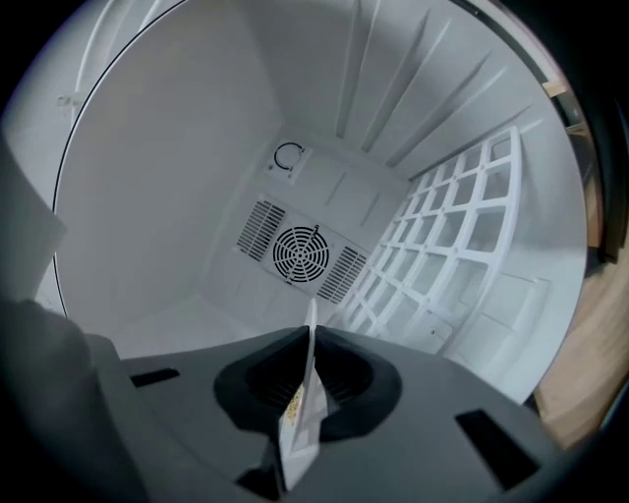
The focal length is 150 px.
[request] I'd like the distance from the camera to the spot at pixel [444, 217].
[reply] 0.091 meters
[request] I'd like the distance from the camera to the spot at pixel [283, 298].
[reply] 0.227 meters
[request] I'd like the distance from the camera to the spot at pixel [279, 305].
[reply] 0.229 meters
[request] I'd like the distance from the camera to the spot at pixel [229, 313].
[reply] 0.233 meters
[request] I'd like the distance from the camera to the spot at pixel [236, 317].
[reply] 0.234 meters
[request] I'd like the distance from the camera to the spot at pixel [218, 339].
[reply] 0.189 meters
